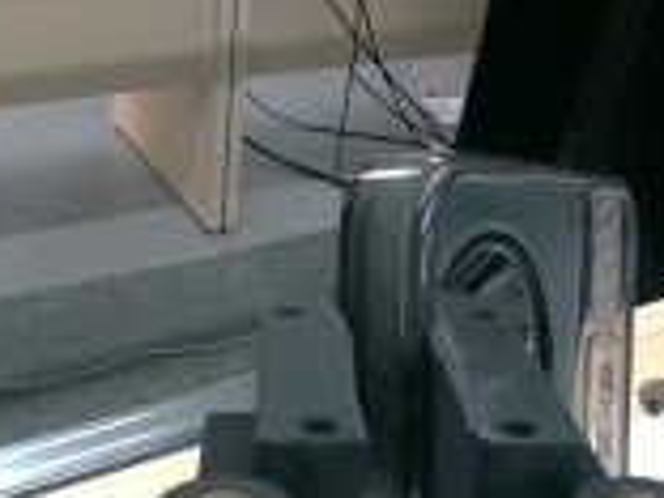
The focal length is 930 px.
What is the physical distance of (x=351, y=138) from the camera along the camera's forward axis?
2.290 m

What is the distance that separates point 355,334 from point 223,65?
1.635 m

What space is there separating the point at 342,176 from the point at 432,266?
2024 millimetres

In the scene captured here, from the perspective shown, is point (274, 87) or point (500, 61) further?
point (274, 87)

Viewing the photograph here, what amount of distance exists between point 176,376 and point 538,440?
4.854ft

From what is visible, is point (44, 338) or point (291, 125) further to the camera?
point (291, 125)

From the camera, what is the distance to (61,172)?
205.7 cm

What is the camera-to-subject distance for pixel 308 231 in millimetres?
1926

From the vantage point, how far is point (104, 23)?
1.565m

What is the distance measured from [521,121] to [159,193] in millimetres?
812

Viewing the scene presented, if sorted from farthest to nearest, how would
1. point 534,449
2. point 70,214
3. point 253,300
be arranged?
1. point 70,214
2. point 253,300
3. point 534,449

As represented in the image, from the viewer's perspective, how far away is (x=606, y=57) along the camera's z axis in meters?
1.482

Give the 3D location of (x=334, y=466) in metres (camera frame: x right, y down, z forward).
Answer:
(0.000, 0.019, 0.079)

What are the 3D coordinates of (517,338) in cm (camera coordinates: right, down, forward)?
(2.0, 1.0, 9.9)

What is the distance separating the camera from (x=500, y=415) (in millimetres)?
82

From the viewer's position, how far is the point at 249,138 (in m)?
2.249

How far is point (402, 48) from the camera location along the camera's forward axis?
1.841 m

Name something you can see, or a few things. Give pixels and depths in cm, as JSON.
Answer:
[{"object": "grey case", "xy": [508, 249], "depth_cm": 12.7}]
